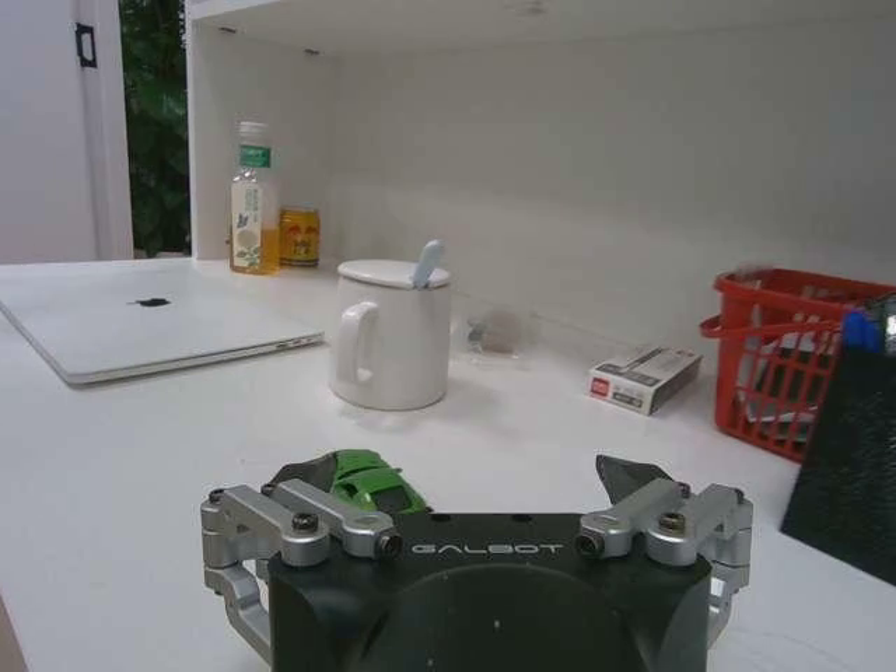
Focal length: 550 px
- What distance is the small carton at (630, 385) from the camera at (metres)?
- Approx. 0.456 m.
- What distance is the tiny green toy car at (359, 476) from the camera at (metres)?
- Approx. 0.267 m.
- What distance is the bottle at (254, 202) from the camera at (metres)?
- Approx. 0.760 m.
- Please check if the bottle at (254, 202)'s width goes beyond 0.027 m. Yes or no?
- Yes.
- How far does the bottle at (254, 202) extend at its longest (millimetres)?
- Approx. 203 mm.
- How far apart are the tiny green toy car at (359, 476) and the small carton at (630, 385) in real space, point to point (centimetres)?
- Approx. 27.5 cm.
